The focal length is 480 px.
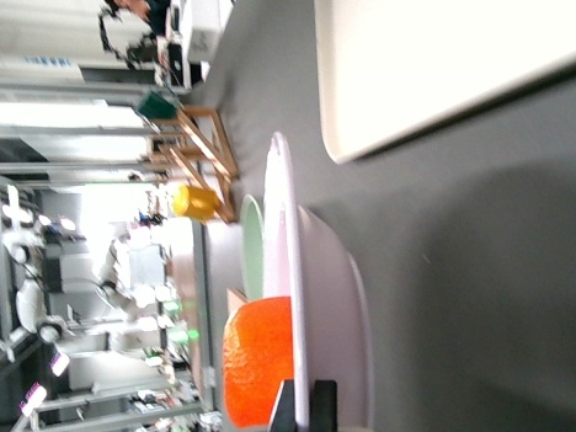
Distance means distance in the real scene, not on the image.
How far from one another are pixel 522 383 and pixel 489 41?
0.163 m

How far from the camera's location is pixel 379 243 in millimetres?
347

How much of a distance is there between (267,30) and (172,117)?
498 millimetres

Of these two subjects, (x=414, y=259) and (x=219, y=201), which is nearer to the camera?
(x=414, y=259)

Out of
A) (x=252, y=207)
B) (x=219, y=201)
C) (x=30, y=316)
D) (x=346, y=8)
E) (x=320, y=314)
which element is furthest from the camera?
(x=30, y=316)

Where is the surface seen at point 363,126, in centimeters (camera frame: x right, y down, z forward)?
(5.7, -6.7, 35.8)

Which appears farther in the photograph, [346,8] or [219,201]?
[219,201]

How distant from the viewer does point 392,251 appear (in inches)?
12.92

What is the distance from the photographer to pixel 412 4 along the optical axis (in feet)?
0.951

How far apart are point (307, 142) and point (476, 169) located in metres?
0.275

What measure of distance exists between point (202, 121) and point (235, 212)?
41.3cm

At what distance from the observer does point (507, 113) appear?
0.216m

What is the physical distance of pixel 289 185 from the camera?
177 millimetres

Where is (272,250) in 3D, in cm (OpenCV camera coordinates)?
(-0.8, 2.0, 27.3)

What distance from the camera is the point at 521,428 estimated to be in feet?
0.686

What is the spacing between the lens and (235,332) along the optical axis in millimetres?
204

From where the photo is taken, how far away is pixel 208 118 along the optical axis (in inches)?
45.07
